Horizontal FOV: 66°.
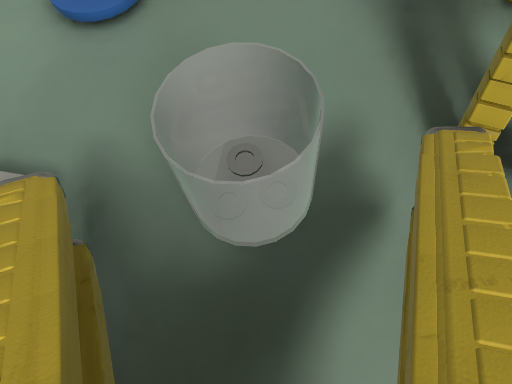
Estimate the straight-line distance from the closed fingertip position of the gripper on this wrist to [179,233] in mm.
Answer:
70

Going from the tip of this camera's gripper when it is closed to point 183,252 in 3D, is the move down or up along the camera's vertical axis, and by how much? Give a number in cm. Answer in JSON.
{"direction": "down", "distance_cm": 2.7}

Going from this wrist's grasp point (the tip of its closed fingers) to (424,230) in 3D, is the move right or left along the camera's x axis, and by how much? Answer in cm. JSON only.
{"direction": "right", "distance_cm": 4.3}

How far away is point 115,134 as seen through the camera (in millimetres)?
233

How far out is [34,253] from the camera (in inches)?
3.85

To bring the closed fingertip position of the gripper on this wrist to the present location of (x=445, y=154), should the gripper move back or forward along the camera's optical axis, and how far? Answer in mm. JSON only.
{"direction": "back", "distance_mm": 32}

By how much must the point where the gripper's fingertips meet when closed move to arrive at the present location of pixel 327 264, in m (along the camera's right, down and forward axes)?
(0.039, 0.032, 0.045)

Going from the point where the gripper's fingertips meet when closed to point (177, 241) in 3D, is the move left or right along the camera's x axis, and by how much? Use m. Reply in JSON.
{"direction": "left", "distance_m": 0.036}

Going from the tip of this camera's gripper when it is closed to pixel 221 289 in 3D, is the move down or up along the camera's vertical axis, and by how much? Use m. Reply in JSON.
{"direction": "down", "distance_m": 0.044}

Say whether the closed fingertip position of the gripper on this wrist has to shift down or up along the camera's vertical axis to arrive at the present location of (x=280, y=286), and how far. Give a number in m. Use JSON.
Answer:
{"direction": "down", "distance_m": 0.042}

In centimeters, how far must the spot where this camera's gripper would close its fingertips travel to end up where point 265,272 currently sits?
5.9

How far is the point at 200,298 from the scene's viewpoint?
0.620 feet

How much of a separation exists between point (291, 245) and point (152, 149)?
0.10 m

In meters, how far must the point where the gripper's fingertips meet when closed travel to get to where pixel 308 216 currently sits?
0.07

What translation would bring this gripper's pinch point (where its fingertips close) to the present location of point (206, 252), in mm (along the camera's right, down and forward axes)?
(-20, 27, 52)

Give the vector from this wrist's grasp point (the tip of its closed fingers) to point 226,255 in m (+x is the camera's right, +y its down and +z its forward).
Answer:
(-0.010, 0.029, 0.051)

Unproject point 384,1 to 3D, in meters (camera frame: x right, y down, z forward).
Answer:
(0.086, -0.128, 0.265)

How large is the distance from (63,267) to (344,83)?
192mm

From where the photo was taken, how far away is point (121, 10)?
10.63 inches

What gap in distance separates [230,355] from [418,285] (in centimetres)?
12.2
